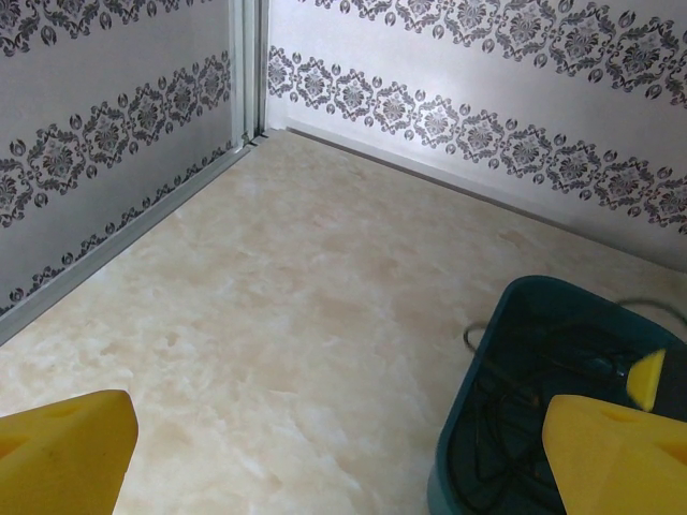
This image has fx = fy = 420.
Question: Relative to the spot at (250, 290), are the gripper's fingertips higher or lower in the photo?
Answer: In the photo, the gripper's fingertips appear lower than the spot at (250, 290).

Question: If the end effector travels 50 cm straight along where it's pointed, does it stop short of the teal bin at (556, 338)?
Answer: nope

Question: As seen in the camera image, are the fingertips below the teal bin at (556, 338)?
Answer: Yep.

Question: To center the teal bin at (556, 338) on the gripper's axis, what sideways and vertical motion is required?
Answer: Move the gripper 0.204 m to the right and 0.166 m down.

